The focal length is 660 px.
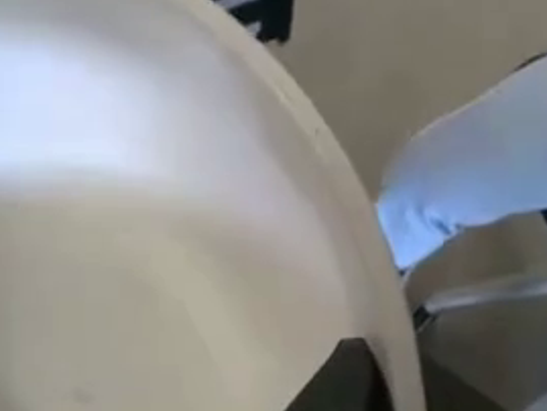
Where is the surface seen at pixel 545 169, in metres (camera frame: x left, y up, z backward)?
(-0.321, 0.042, -0.758)

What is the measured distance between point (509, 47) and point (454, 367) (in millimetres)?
845

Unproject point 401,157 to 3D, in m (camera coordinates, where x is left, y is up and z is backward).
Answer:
(-0.168, 0.062, -0.858)

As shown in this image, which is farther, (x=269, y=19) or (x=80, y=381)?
(x=269, y=19)

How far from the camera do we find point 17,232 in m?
0.155

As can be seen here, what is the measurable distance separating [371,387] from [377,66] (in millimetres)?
1547

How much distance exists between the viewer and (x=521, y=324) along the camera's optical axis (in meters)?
1.263

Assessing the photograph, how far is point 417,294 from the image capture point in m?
1.260

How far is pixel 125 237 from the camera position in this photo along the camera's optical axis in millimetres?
152

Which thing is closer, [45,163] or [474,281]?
[45,163]

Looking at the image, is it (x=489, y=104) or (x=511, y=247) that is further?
(x=511, y=247)

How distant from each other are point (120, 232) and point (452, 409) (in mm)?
96

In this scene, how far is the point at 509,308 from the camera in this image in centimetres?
127.8

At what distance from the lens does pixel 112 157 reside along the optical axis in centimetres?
14.5

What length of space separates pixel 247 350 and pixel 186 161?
0.042 meters

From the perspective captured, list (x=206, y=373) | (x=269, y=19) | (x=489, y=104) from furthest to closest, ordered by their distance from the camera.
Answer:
(x=489, y=104), (x=269, y=19), (x=206, y=373)

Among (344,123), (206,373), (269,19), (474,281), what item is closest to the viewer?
(206,373)

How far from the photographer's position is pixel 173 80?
0.405 ft

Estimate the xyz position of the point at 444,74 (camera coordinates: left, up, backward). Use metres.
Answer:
(-0.410, 0.312, -1.576)

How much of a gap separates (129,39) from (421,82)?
1510 mm

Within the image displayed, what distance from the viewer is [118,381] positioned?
5.98 inches

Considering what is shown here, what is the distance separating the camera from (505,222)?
4.484ft
